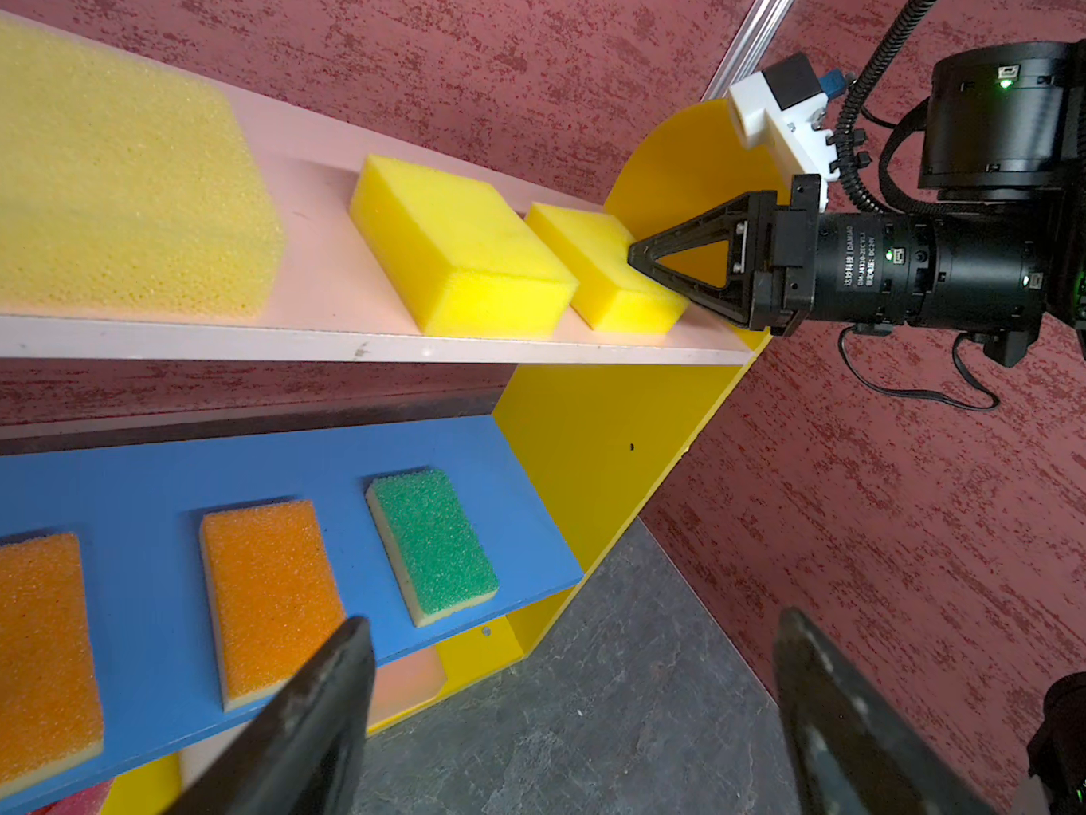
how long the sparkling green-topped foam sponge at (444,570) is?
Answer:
Around 11.8 cm
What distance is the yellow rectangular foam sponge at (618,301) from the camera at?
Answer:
Around 28.5 cm
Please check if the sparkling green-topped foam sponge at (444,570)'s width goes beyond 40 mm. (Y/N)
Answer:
Y
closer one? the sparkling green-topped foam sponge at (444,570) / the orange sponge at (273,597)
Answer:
The orange sponge
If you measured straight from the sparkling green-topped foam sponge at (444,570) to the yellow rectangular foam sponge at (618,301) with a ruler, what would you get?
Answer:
Around 26.5 cm
